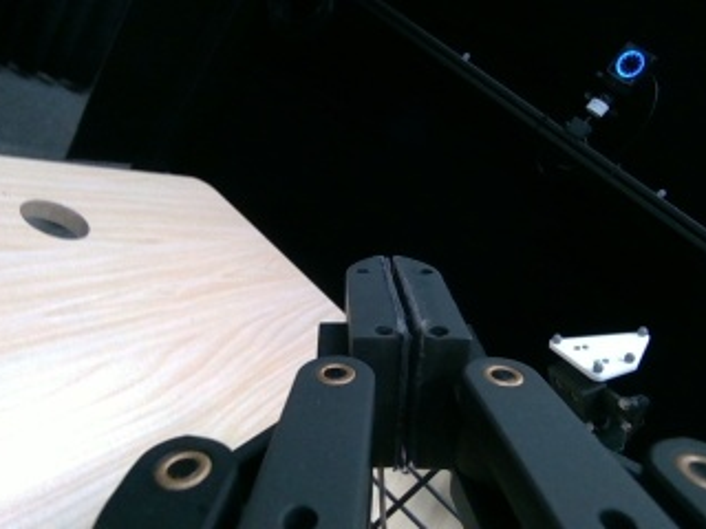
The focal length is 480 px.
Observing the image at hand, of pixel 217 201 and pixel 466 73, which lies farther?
pixel 466 73

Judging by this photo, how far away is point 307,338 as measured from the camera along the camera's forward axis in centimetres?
45.9

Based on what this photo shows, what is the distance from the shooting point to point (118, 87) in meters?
1.333

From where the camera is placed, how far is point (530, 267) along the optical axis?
1.251 metres

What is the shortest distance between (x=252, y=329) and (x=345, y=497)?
0.376m

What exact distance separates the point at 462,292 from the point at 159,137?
1050 millimetres

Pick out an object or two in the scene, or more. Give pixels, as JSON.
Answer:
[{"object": "glowing blue ring", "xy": [636, 62]}]

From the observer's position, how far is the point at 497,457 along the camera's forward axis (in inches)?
2.38

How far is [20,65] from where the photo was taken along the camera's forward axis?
1.957 meters

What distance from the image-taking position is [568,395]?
349 millimetres

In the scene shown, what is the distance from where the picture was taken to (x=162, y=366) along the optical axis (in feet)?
1.035

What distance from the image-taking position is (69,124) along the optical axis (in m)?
1.906

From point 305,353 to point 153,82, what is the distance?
125.9 centimetres

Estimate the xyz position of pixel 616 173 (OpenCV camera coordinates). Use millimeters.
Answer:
(604, -210, 1101)

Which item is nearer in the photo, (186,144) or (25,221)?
(25,221)

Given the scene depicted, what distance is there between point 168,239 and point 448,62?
0.994m

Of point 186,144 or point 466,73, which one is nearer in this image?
point 466,73

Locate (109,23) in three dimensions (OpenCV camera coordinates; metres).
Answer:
(-1.071, -1.061, 2.059)
